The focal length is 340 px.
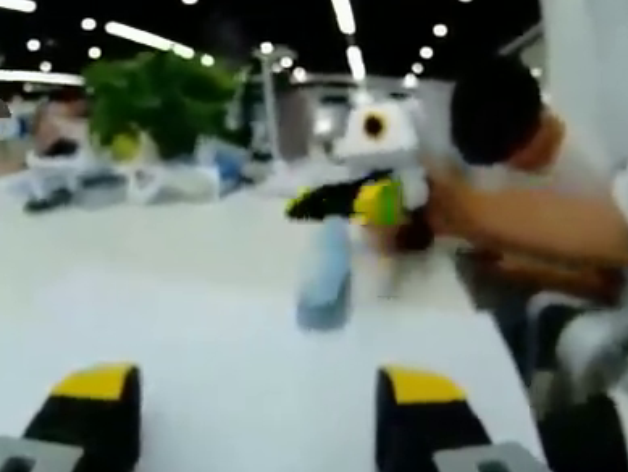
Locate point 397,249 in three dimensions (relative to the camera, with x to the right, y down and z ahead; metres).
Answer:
(0.088, 0.015, 0.351)

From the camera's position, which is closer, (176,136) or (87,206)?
(87,206)

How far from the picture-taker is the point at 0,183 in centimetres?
62.7

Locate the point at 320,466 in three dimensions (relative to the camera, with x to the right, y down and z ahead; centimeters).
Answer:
(0.5, 8.5, 10.6)

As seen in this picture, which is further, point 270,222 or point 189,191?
point 189,191

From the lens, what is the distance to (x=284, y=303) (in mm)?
230

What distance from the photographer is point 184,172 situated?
0.521 metres

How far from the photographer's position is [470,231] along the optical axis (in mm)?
330

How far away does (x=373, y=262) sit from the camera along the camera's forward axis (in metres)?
0.316

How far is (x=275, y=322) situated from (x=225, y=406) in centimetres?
7.7

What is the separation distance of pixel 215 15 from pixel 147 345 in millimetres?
5033

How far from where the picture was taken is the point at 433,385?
100 mm

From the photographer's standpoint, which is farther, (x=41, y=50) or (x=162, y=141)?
(x=41, y=50)

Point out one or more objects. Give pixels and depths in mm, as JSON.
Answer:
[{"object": "green plant", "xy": [167, 94], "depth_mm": 482}, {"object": "white paper sheet", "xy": [225, 345], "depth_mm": 176}, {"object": "small blue punch", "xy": [323, 272], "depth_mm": 191}]

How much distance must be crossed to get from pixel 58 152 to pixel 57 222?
71.9cm

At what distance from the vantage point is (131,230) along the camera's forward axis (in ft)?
1.160

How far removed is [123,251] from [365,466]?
28.3cm

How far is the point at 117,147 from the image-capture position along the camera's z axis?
54.1cm
